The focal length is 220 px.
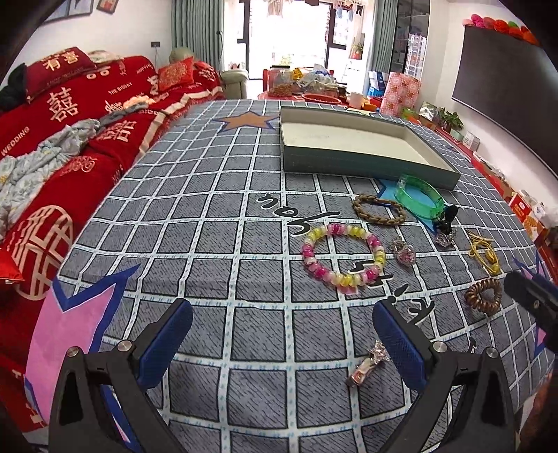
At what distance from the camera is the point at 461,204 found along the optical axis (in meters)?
0.248

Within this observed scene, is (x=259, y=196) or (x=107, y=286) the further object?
(x=259, y=196)

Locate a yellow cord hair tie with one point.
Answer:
[485,253]

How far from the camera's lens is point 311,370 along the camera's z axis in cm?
11.2

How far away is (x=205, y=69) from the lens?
1607 mm

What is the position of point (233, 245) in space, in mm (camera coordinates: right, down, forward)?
(-40, 6, 177)

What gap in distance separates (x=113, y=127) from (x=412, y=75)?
315.5 cm

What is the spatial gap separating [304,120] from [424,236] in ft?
1.054

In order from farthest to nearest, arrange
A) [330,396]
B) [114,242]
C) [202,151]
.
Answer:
[202,151] → [114,242] → [330,396]

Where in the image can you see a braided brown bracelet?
[378, 209]

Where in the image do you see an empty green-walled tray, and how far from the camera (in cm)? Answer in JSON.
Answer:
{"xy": [349, 155], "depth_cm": 23.5}

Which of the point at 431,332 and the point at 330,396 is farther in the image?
the point at 431,332

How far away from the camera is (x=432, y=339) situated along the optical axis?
0.122m

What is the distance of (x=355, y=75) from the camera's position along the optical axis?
3100 millimetres

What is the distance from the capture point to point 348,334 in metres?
0.128

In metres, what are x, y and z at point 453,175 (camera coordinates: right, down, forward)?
(0.268, -0.099, 0.246)

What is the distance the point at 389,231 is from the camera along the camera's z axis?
197 millimetres

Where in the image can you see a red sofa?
(103, 158)

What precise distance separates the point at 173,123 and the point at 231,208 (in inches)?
49.19

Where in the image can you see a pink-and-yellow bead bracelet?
(344, 260)

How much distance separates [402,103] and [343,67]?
252.3 centimetres

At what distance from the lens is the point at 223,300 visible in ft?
0.464

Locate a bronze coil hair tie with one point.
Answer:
(484, 295)
